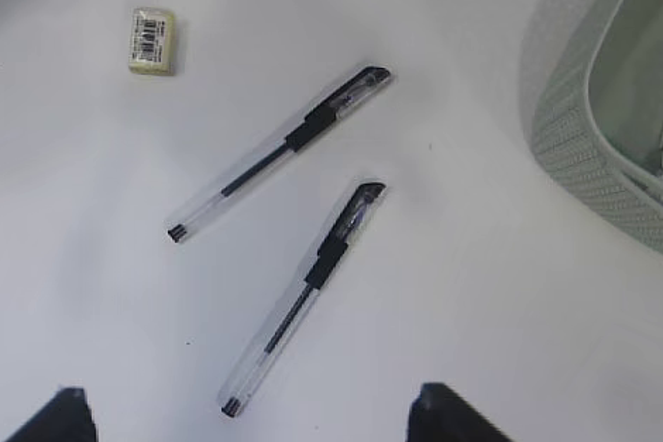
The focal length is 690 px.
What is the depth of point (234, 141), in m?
0.387
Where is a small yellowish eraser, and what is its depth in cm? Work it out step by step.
Position in the image: (154, 33)
Edge pixels: (150, 74), (155, 9)
Apparent size = √((155 - 150)² + (74 - 9)²) = 65 px
Actual size ≈ 3.6 cm
Depth = focal length · actual size / apparent size = 690 · 3.6 / 65 = 38.2 cm
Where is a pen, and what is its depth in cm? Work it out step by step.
Position in the image: (260, 357)
Edge pixels: (223, 413), (376, 182)
Apparent size = √((376 - 223)² + (413 - 182)²) = 277 px
Actual size ≈ 15.0 cm
Depth = focal length · actual size / apparent size = 690 · 15.0 / 277 = 37.4 cm
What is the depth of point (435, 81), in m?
0.390
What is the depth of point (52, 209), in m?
0.383
